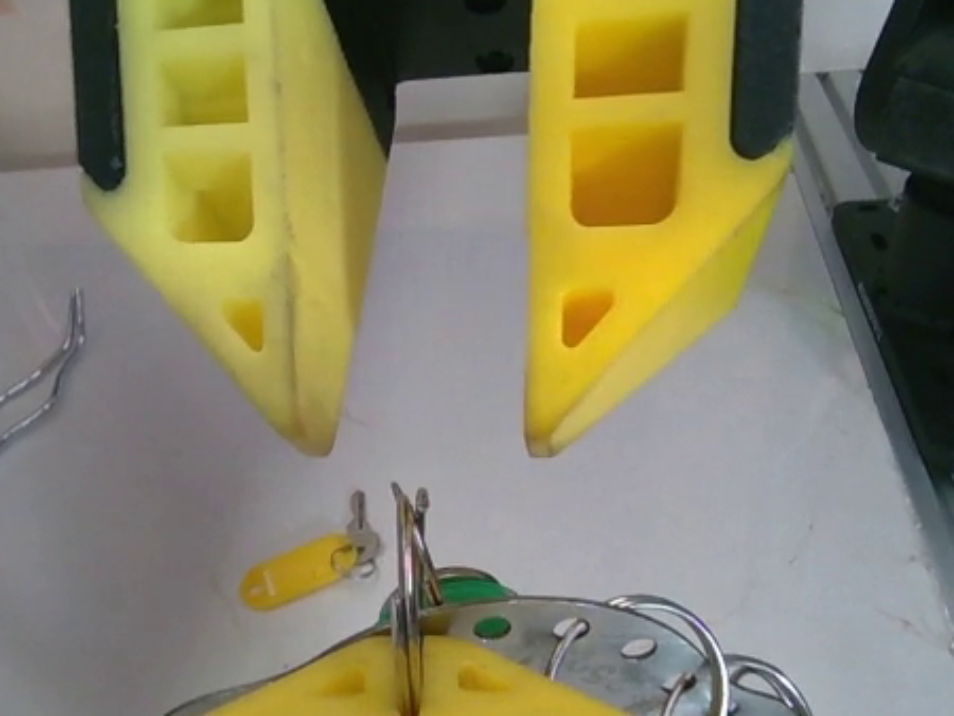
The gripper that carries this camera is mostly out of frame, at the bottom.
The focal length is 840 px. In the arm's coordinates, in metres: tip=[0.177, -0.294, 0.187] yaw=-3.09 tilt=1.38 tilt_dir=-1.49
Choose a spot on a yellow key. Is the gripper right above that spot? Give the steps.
Yellow key: at (306, 573)
Spot straight below the gripper: below the image
Gap right in the image ≈ -0.070 m
Gap up in the image ≈ 0.160 m
Image right, in the arm's axes = (cos(yaw), sin(yaw)) = (cos(-3.09), sin(-3.09)) = (-0.999, -0.052)
Image up, in the arm's axes = (-sin(yaw), cos(yaw)) = (0.052, -0.999)
Move = gap right × image right + gap up × image up = -0.070 × (-0.999, -0.052) + 0.160 × (0.052, -0.999) = (0.078, -0.156) m
Goal = tip + move = (0.177, -0.294) + (0.078, -0.156) = (0.255, -0.450) m
Distance to move = √(0.078² + (-0.156)²) = 0.174 m
Lined up (within 0.02 m)? 0.174 ≥ 0.02, so no
